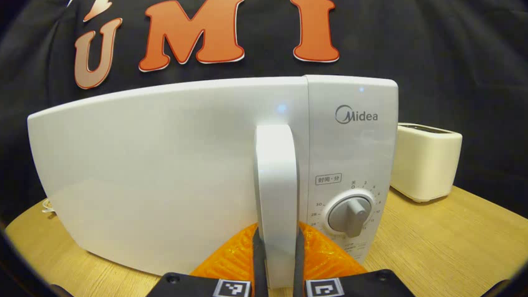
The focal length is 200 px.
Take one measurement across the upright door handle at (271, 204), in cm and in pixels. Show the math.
Real size ≈ 2.2 cm
Edge pixels: (256, 205), (297, 204)
Size in the image = √((297 - 256)² + (205 - 204)²) = 41 px
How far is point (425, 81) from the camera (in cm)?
62.1
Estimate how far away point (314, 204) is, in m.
0.13
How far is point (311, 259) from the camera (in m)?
0.09
